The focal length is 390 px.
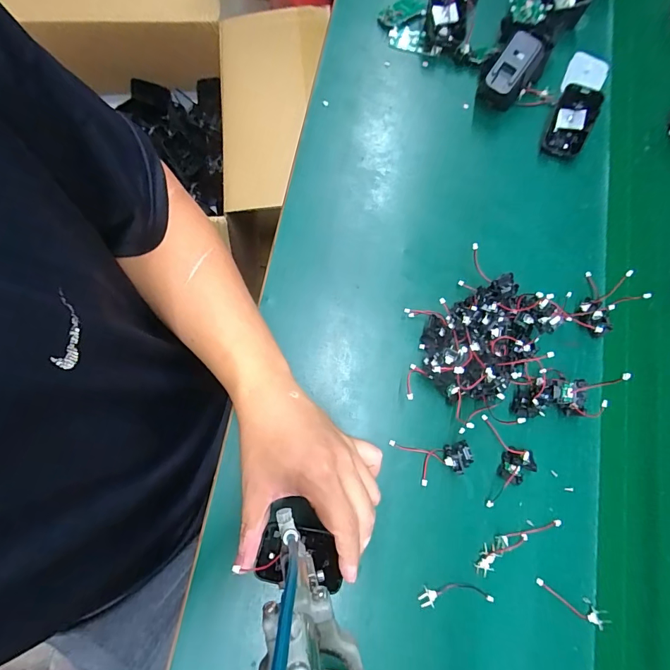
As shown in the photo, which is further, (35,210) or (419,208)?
(419,208)

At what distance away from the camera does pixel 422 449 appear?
14.41 inches

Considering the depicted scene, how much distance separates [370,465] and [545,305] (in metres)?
0.213

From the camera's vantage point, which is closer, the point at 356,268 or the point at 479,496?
the point at 479,496

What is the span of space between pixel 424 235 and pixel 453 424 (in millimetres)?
196

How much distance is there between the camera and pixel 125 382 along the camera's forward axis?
11.09 inches

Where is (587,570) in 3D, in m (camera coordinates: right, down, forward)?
(0.222, 0.208, 0.347)

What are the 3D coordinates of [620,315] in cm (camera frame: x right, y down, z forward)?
(31.5, -2.1, 43.6)

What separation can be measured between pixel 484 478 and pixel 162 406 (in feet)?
0.960

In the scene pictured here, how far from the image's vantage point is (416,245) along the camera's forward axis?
41.7cm

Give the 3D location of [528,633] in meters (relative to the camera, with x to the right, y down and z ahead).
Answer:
(0.163, 0.252, 0.332)

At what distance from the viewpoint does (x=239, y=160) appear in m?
0.725

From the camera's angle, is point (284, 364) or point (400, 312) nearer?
point (284, 364)

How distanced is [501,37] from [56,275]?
546 mm

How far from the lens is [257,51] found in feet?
2.084

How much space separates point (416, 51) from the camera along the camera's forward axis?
1.546 feet

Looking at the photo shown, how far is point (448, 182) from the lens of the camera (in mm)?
432

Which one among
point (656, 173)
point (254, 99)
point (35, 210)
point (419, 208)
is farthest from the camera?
point (254, 99)

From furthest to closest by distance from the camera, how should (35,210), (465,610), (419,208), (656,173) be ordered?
(656,173)
(419,208)
(465,610)
(35,210)

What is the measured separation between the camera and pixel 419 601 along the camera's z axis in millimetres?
336

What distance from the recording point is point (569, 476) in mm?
366

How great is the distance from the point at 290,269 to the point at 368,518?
9.67 inches

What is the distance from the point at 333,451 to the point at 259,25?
0.656 metres
